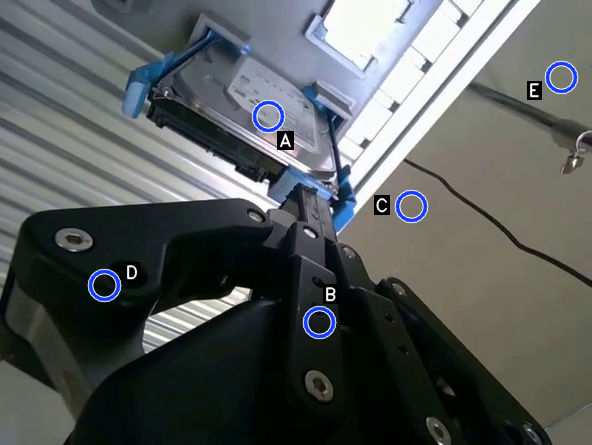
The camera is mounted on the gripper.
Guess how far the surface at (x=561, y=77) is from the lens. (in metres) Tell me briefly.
Around 1.060 m.
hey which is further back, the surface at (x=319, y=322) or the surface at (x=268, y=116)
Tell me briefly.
That would be the surface at (x=268, y=116).
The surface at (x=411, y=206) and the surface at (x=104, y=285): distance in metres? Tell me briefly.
Estimated: 1.328 m.
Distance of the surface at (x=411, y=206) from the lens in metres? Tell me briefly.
Around 1.312 m.
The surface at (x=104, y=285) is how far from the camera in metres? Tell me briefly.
Roughly 0.066 m from the viewpoint.
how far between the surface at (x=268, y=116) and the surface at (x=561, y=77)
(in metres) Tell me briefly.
They're about 1.229 m apart.
